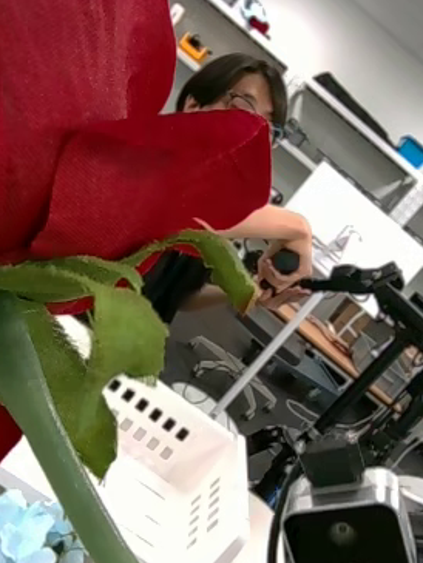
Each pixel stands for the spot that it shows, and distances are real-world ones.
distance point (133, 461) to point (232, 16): 5.05 m
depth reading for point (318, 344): 2.99 m
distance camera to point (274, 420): 3.81 m
